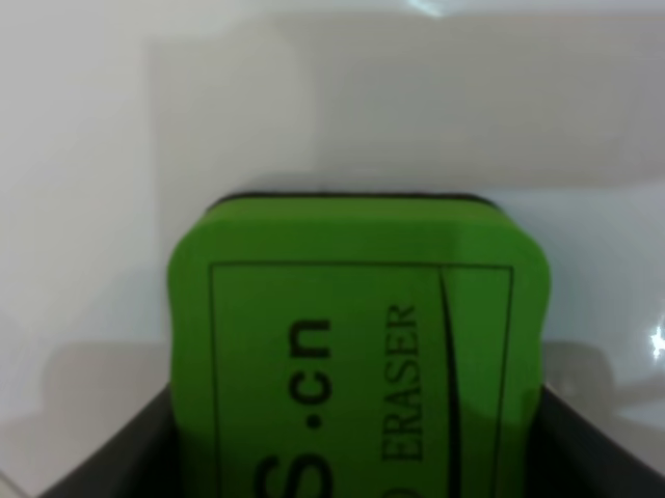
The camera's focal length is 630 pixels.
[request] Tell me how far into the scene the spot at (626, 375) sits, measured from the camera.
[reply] The spot at (626, 375) sits about 12.4 cm away.
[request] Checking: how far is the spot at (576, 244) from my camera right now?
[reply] Estimated at 11.4 cm.
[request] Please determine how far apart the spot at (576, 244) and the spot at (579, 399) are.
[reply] It comes to 3.3 cm.
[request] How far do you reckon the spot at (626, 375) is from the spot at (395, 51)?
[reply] roughly 7.6 cm
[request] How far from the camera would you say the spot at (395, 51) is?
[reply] I'd say 10.4 cm.
